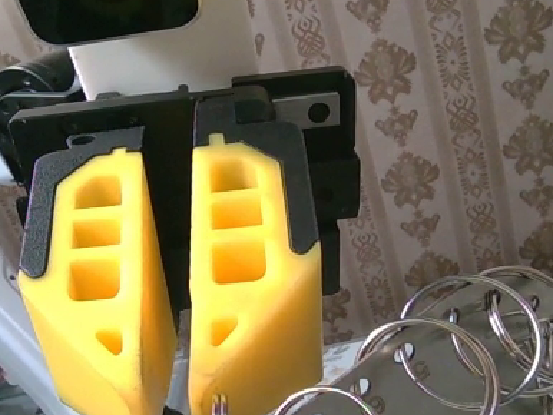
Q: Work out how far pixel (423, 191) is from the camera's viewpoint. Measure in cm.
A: 70.3cm
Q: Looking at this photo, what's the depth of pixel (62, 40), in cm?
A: 13.4cm
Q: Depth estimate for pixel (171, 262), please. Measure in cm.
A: 16.5cm
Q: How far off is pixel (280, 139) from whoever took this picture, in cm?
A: 13.2cm
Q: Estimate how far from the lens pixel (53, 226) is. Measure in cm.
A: 11.6cm
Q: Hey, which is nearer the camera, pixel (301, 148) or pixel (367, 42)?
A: pixel (301, 148)
